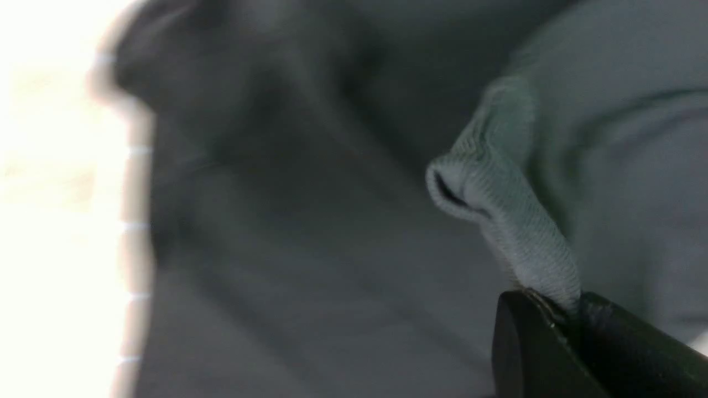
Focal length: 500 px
Checking: how far is the shirt at (310, 232) from my camera right now, in centimeters?
=> 28.8 cm
The surface at (395, 26) is how far from the camera, in centimeters?
=> 26.1 cm
what's the real distance the shirt at (310, 232) to the surface at (5, 30)
In centimeters, please.
=> 16.8 cm
checking depth order, the surface at (192, 370) or the surface at (85, 224) nearer the camera?
=> the surface at (85, 224)
